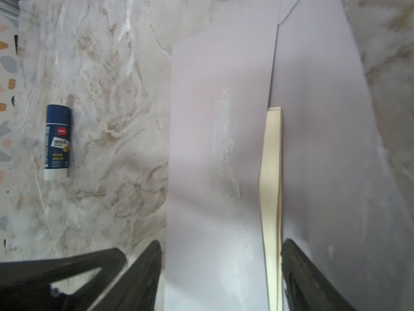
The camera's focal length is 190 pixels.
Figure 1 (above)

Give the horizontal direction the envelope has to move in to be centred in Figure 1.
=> left
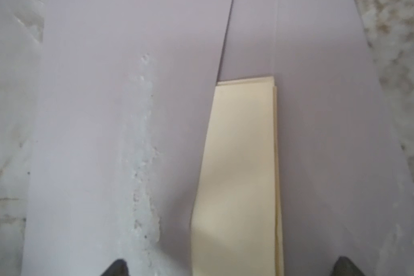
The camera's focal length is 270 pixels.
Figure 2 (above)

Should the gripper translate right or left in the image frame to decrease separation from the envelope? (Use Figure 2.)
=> left
